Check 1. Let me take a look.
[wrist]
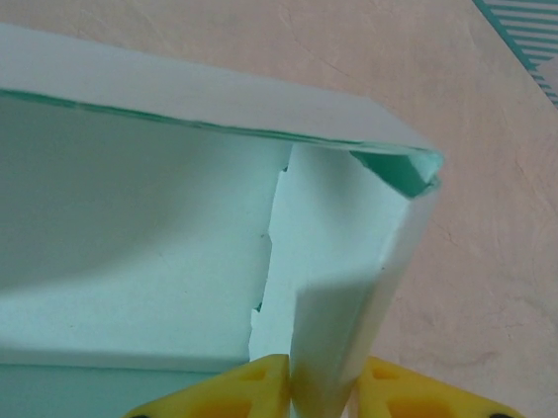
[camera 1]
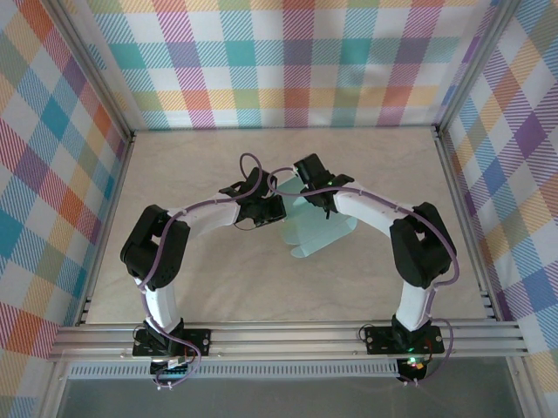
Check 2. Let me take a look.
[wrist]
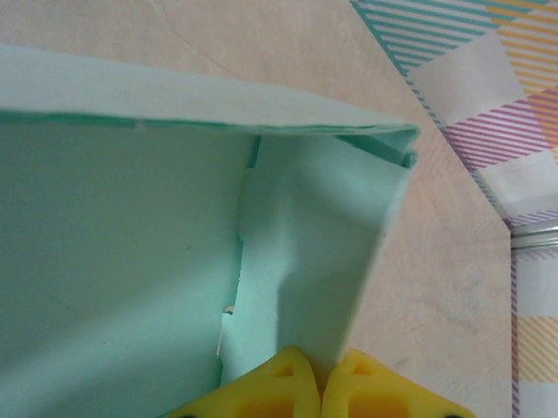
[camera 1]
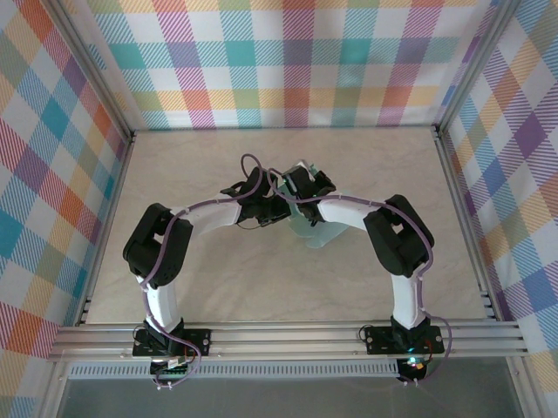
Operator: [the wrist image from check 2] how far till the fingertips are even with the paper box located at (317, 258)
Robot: 1.2 cm.
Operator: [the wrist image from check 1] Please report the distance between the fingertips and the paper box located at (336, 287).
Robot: 2.3 cm.
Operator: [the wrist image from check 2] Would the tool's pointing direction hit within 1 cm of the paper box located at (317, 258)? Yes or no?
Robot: No.
